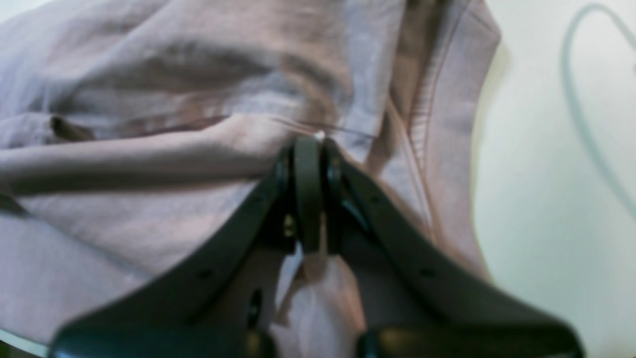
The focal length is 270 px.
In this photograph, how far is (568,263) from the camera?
125mm

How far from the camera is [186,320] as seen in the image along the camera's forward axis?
0.047 meters

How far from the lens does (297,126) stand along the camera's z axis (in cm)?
10.9

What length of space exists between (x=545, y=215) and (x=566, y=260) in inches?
0.89

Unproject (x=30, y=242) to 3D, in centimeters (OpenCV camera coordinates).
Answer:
(-12.9, 2.8, 11.9)

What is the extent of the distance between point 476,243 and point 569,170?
0.057 m

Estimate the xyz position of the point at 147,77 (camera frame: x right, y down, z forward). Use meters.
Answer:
(-0.065, -0.038, 0.102)

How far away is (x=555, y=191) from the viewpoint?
12.8 cm

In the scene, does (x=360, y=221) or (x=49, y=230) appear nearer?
(x=360, y=221)

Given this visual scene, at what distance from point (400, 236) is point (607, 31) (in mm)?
165

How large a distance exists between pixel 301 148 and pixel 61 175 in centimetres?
10.0

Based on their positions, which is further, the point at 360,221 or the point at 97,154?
the point at 97,154

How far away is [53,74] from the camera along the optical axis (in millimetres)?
100

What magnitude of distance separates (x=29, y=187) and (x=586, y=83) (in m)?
0.257

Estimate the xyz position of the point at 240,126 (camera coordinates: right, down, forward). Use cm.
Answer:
(-3.1, -2.1, 10.7)

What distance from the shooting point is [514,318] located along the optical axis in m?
0.048

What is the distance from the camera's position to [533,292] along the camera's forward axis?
0.408 ft

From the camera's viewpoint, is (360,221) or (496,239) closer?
(360,221)

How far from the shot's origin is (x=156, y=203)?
11.4 cm

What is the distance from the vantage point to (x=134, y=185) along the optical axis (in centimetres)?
11.3

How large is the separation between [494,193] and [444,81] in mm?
58
